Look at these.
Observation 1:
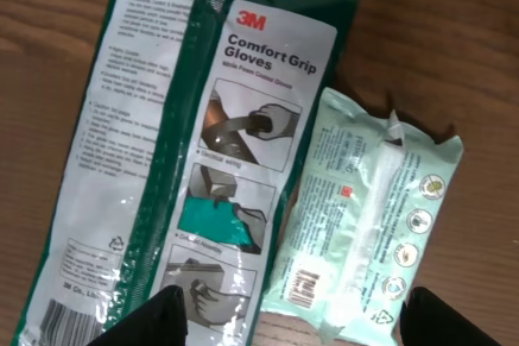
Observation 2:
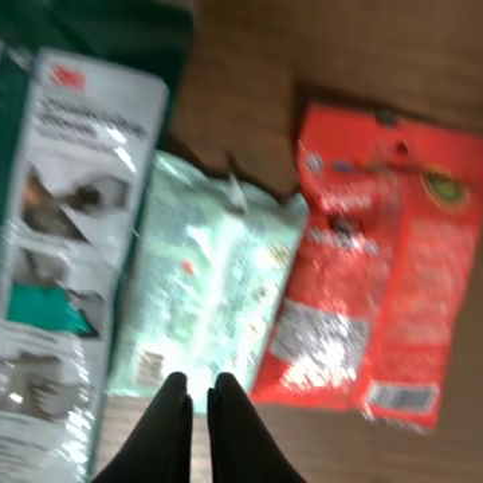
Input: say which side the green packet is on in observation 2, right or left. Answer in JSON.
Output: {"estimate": "left"}
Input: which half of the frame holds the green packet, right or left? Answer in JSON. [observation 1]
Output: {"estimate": "right"}
